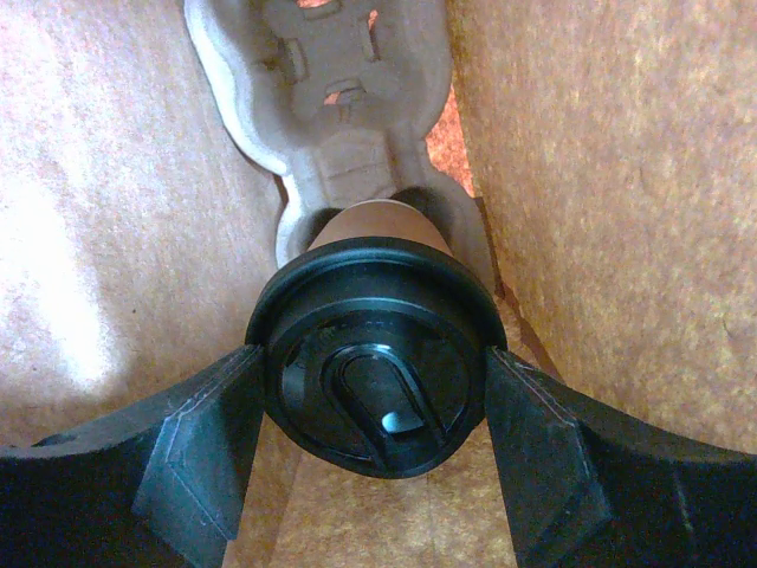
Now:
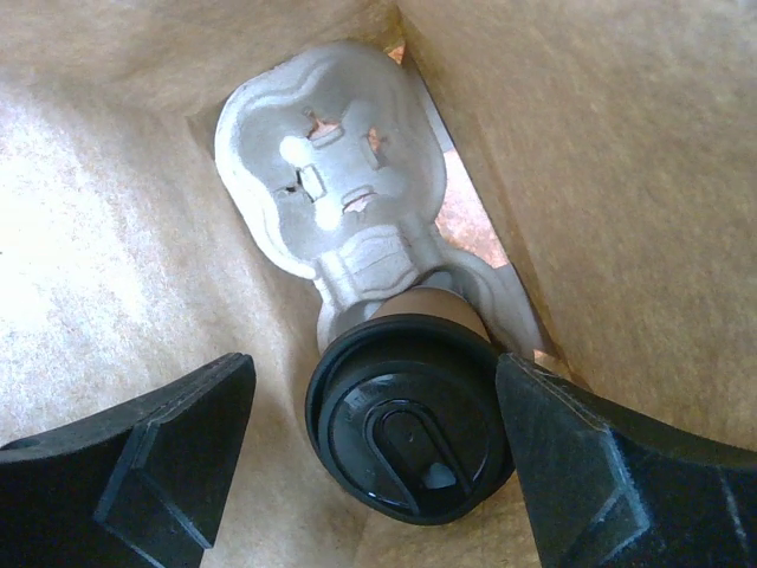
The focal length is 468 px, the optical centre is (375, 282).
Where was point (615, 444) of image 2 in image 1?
on the gripper
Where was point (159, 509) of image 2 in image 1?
on the gripper
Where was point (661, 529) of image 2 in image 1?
on the gripper
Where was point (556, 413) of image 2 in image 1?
on the gripper
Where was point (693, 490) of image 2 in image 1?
on the gripper
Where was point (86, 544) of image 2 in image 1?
on the gripper
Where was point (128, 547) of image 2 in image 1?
on the gripper
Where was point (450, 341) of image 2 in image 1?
moved
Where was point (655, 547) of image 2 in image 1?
on the gripper
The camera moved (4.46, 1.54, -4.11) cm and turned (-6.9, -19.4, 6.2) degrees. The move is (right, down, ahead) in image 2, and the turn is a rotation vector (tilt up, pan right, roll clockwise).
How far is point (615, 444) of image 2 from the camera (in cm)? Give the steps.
In image 1: it moves with the camera, so can't triangulate
Estimated depth ≈ 7.6 cm
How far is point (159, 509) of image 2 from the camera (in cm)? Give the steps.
In image 1: it moves with the camera, so can't triangulate
Estimated depth ≈ 8.6 cm
